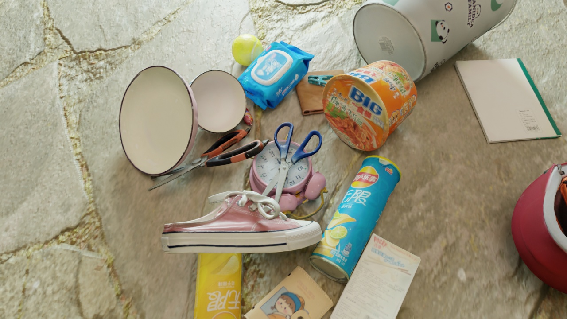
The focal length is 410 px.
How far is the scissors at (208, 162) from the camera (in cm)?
71.7
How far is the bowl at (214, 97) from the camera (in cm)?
77.0
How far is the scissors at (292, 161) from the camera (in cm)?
67.9
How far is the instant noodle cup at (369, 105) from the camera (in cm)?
74.8
